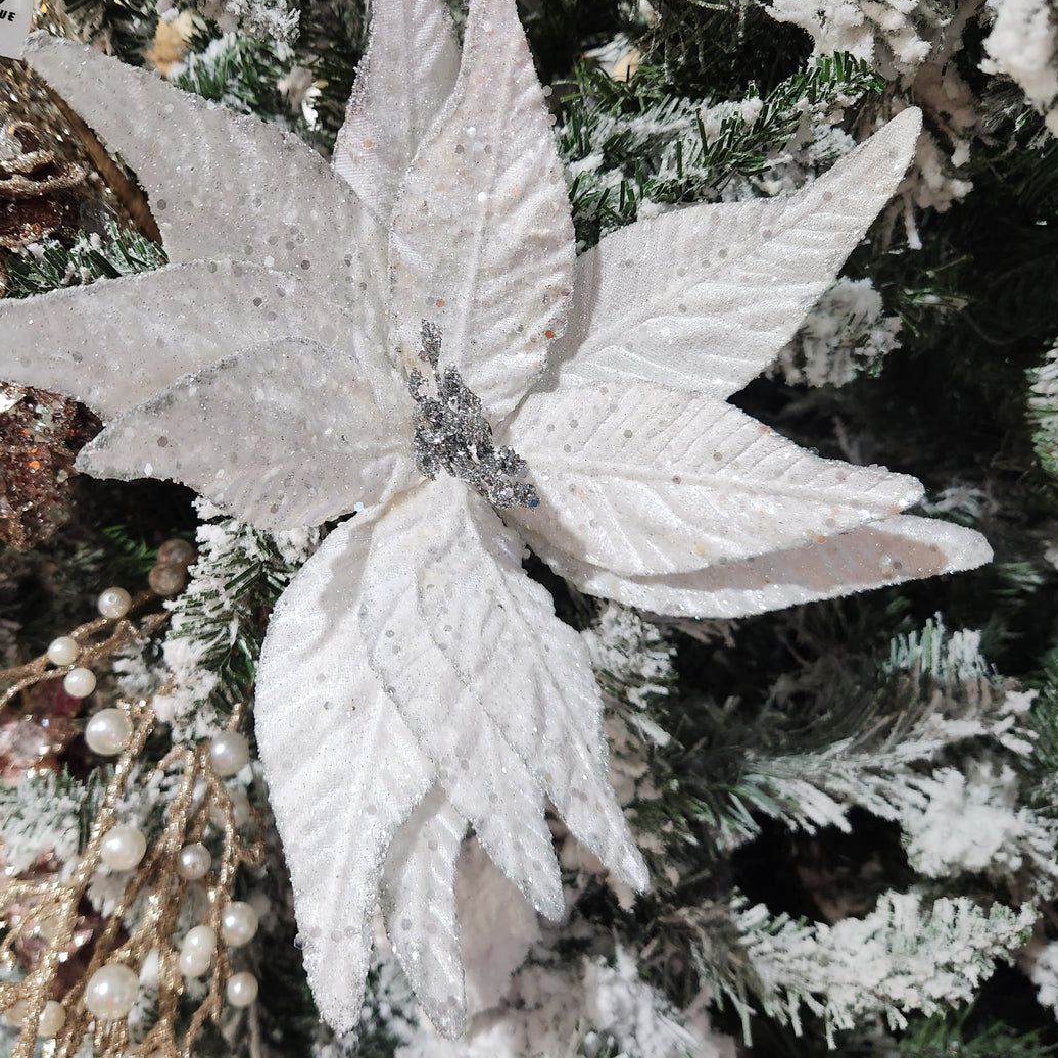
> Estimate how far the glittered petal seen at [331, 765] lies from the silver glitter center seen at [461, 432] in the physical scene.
About 8.8 centimeters.
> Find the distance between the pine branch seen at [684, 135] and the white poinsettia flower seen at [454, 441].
About 11.4 centimeters.
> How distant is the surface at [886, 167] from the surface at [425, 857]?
About 20.8 centimeters.
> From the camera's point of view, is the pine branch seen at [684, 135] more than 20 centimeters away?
Yes.
